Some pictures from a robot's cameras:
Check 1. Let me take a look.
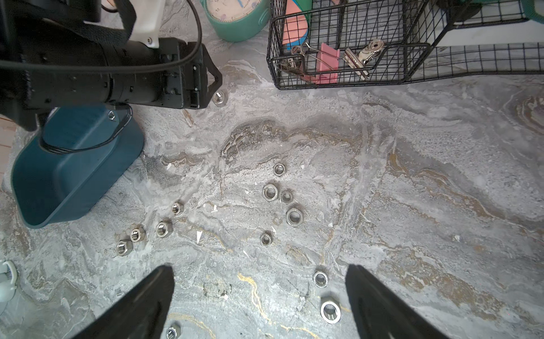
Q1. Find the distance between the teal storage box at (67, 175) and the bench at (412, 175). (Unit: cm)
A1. 64.8 centimeters.

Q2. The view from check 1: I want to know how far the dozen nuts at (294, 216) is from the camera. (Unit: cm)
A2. 28.2 centimeters.

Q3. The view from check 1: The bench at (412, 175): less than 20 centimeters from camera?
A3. No.

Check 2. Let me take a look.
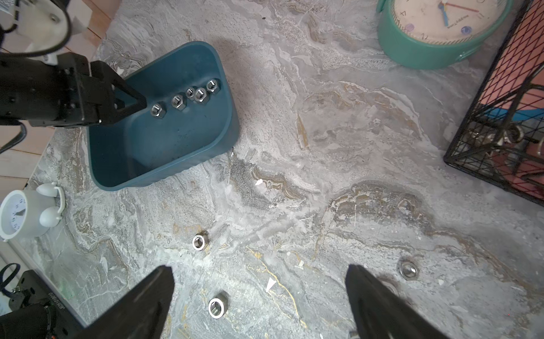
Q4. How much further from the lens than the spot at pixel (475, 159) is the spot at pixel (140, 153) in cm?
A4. 12.8 centimeters.

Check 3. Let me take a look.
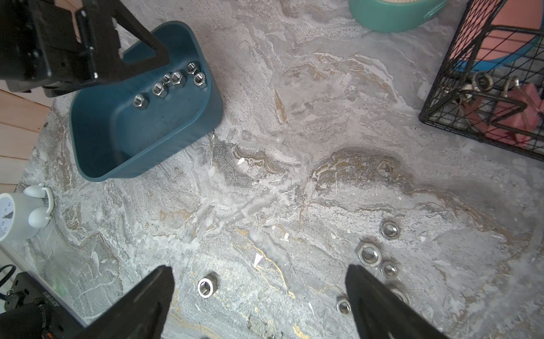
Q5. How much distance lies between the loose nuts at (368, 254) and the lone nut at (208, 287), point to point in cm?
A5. 22.2 centimeters.

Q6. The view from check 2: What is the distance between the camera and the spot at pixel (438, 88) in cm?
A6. 25.2 centimeters.

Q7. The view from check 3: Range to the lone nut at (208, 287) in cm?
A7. 27.6 centimeters.

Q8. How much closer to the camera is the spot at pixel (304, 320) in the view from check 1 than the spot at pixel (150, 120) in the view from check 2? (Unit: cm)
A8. 10.6 centimeters.

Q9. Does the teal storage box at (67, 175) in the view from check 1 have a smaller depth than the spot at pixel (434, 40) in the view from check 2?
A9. No.

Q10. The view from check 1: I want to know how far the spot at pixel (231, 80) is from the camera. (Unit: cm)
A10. 35.4 centimeters.

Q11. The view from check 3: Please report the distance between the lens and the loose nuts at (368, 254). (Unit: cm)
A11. 23.1 centimeters.

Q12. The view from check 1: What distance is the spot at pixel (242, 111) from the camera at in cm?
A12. 33.7 centimeters.

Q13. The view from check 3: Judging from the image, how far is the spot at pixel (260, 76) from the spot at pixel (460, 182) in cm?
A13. 29.0 centimeters.

